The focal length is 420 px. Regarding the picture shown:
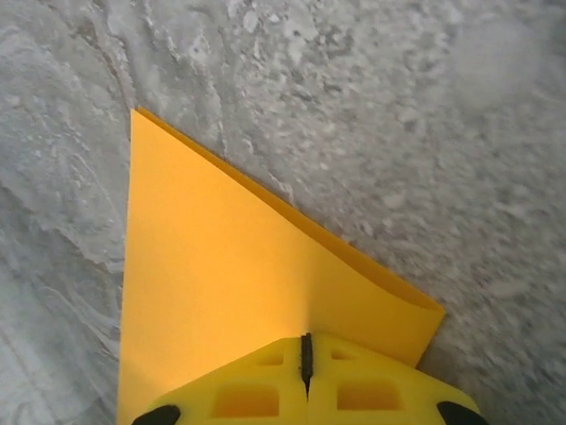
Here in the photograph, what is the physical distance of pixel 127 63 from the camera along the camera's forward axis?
0.11 m

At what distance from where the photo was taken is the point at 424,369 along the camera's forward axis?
0.258 feet

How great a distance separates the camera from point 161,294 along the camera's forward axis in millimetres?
135

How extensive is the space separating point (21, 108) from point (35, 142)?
1.5 cm

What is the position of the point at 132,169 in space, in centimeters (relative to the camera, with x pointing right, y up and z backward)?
(-4.5, 1.3, -12.5)

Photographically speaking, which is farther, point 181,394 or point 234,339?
point 234,339

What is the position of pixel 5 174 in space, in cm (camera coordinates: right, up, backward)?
(-13.1, 1.8, -20.0)

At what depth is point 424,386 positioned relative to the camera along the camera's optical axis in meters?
0.07

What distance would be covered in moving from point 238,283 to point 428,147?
0.06m

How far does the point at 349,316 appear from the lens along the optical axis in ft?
0.28

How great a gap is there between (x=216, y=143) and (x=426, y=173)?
0.169 feet

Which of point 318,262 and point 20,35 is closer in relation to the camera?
point 318,262

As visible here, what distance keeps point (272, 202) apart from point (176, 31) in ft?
0.15

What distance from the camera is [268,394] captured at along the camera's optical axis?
7.2cm

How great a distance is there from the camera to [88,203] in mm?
151

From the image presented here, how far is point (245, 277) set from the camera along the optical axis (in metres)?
0.10

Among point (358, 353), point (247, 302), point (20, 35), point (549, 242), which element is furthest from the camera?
point (20, 35)

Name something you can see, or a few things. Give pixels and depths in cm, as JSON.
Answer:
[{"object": "grey-white marbled tabletop", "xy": [439, 104], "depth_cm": 6.3}]
